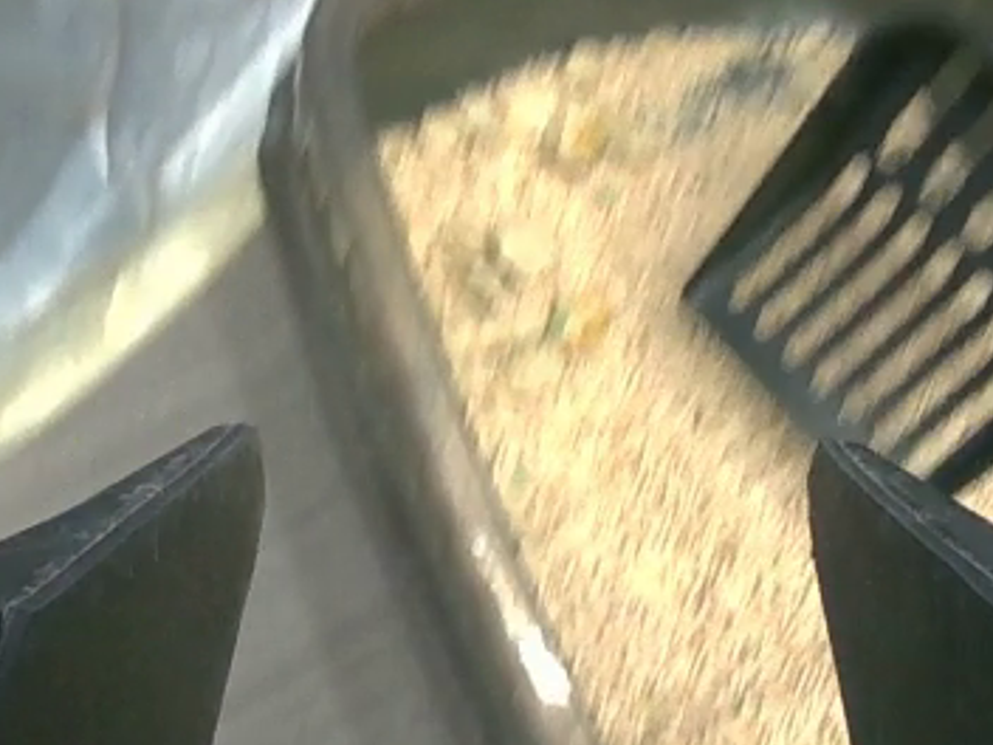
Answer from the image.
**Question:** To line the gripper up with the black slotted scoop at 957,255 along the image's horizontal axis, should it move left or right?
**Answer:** right

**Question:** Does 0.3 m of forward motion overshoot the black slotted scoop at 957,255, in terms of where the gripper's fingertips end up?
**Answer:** Yes

